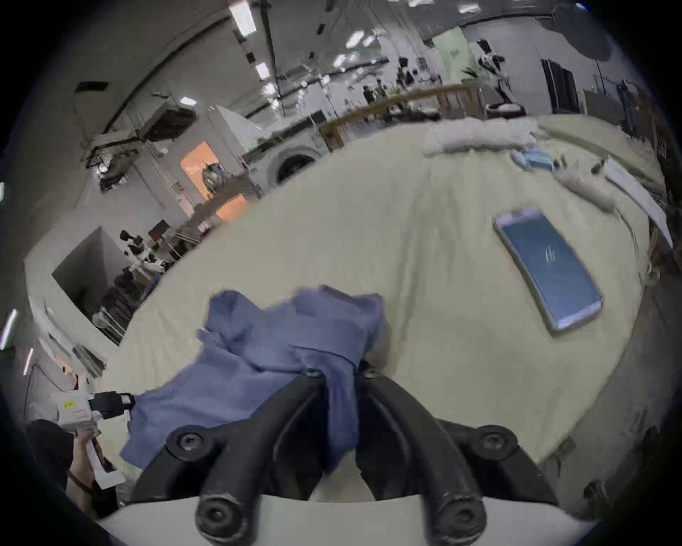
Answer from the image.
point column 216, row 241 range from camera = 76.9 cm.
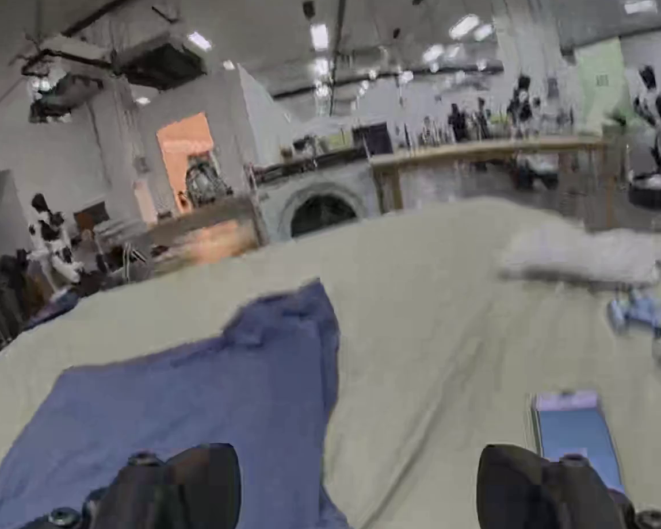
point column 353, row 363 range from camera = 41.3 cm.
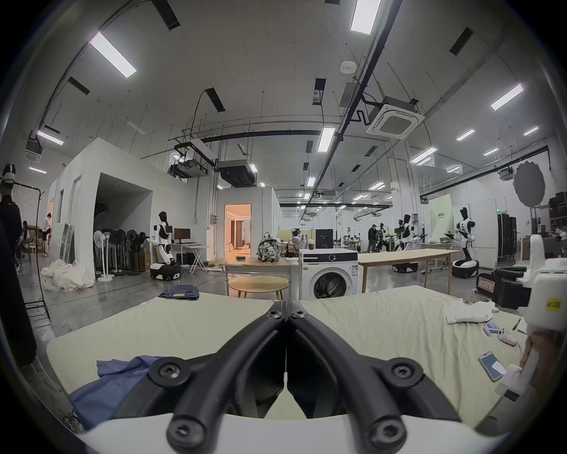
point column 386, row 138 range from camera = 583.4 cm.
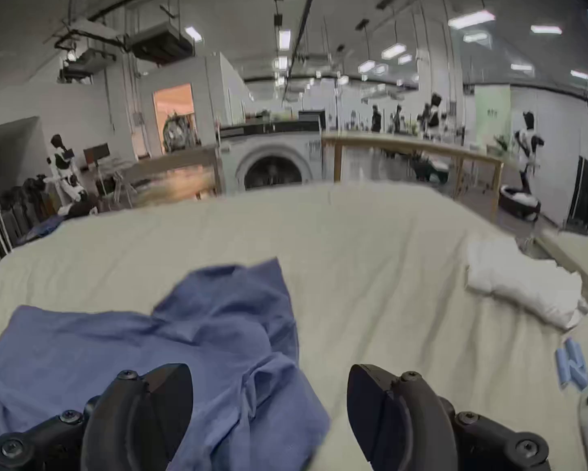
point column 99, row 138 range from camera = 405.2 cm.
